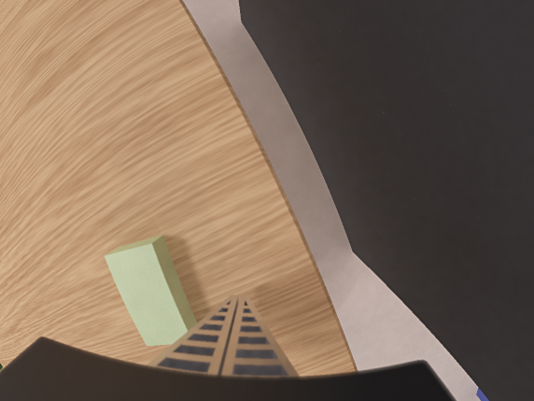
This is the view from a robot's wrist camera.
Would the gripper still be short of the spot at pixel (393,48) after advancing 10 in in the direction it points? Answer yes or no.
No.
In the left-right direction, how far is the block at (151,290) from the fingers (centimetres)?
4.5 left
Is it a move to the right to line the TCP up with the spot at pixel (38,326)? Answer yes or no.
No.
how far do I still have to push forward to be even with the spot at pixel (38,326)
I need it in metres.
0.013
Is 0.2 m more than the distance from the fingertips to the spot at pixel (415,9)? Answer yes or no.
No.
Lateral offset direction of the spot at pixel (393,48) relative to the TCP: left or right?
right
